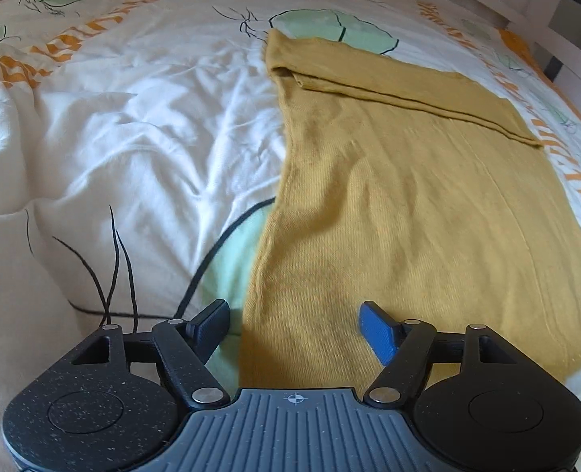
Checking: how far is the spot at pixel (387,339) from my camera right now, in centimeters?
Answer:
10.5 cm
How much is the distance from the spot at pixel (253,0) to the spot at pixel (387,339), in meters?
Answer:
0.664 m
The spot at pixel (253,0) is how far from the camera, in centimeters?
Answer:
48.1 cm
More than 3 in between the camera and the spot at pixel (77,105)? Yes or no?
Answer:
yes
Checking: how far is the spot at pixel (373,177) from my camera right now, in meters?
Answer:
0.200 m
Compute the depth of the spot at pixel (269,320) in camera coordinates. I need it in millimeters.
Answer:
132 mm
